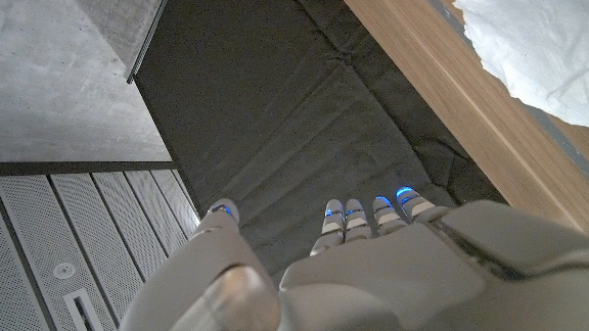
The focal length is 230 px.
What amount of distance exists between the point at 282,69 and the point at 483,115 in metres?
0.575

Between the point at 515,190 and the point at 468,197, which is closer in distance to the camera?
the point at 515,190

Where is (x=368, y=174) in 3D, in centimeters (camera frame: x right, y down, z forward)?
(21.4, 2.5, 65.4)

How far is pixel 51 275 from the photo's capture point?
39.08 inches

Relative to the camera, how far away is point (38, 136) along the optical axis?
114.0 cm

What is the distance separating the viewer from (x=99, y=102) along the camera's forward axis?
1.207m

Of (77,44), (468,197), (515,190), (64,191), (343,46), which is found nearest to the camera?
(515,190)

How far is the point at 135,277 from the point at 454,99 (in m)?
1.599

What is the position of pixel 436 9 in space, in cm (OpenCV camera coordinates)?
(17.0, -17.1, 28.4)

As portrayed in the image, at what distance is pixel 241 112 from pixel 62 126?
104.6 cm

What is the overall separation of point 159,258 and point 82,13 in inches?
46.96

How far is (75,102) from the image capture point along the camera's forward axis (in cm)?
113.2

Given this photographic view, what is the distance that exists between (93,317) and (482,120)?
61.03 inches

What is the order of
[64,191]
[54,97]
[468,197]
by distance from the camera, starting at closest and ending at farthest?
[468,197] → [54,97] → [64,191]

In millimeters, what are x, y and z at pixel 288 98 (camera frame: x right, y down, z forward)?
(-19, -200, 759)

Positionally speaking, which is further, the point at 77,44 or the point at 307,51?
the point at 77,44

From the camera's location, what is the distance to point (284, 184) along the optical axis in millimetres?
777

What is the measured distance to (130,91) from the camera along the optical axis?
1266 mm

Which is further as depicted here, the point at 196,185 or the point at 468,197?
the point at 196,185

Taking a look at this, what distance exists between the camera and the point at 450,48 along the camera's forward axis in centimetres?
30.7

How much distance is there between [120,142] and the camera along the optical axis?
149.3cm

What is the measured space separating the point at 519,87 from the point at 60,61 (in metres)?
1.449

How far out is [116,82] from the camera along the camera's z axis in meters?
1.179
